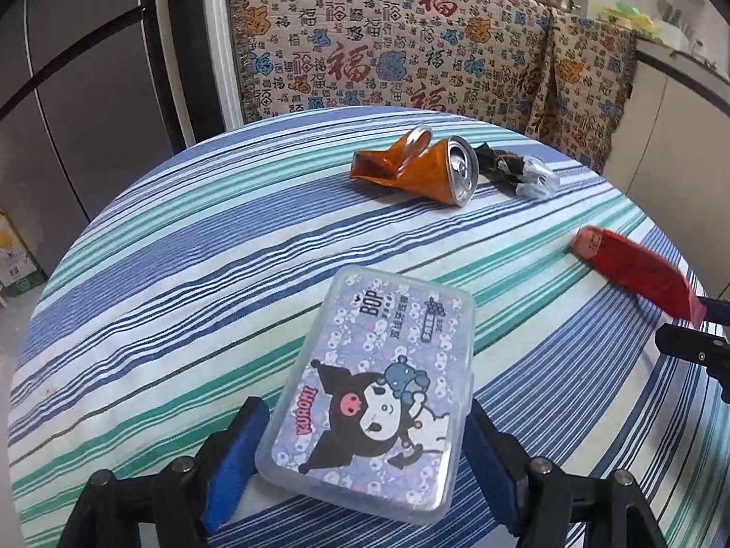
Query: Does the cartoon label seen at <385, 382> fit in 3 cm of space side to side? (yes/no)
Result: No.
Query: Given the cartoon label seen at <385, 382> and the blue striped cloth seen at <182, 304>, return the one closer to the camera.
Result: The cartoon label.
